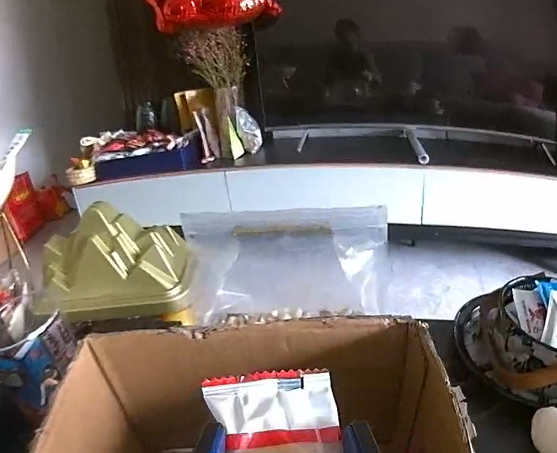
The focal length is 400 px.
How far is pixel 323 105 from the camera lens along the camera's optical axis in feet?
4.82

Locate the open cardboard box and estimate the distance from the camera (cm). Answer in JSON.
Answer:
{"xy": [124, 390], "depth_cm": 27.8}

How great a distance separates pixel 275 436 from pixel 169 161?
1.34m

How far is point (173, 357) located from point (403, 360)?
0.528ft

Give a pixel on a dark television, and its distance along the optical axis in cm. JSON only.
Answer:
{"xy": [410, 52], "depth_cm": 131.5}

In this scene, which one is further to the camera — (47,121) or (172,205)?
(47,121)

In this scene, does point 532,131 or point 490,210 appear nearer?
point 490,210

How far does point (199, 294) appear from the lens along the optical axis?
0.42 meters

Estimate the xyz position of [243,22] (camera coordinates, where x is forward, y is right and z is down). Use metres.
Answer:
(1.215, -0.116, -0.691)

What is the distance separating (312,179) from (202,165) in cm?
39.2

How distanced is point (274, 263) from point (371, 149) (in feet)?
3.53

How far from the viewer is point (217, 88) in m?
1.46

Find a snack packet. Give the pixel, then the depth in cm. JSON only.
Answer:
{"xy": [280, 450], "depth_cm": 10.6}

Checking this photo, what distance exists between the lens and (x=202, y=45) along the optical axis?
134.5cm

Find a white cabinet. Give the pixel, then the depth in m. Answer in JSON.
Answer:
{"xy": [332, 196], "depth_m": 1.295}

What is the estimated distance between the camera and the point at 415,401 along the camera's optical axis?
0.779 ft

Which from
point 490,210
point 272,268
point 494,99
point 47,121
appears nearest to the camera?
point 272,268

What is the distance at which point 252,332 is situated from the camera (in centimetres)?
25.2

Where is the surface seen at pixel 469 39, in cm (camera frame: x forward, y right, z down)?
(124.1, 66.9, -72.7)

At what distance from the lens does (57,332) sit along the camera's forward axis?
0.32 metres

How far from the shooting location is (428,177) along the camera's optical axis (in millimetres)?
1202
